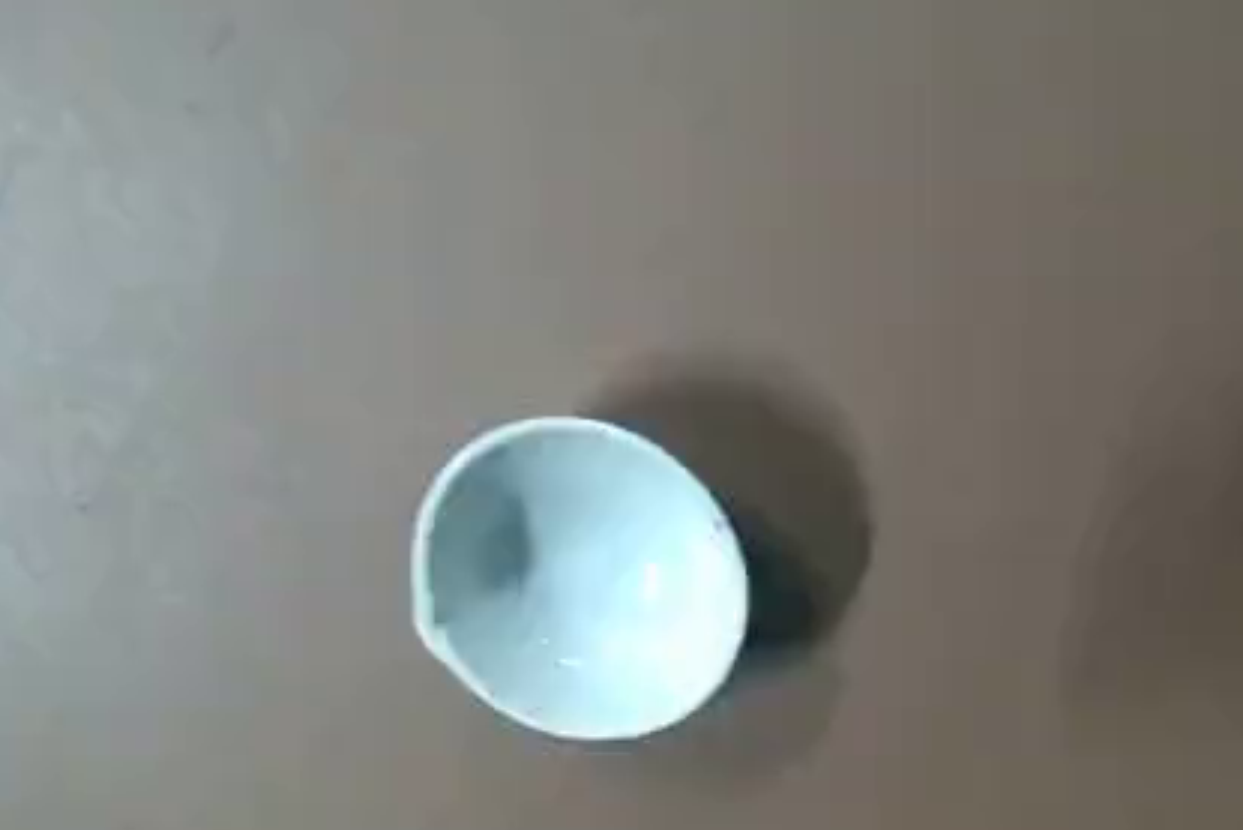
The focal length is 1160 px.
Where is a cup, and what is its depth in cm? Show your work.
Position in the image: (582, 582)
Opposite edges: (411, 578), (744, 578)
Apparent size = 744 − 411 = 333 px
Real size ≈ 6.6 cm
Depth = focal length × real size ÷ apparent size = 1160 × 6.6 ÷ 333 = 23.0 cm
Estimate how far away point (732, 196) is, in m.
0.214
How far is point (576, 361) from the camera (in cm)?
23.1
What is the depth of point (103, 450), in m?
0.256
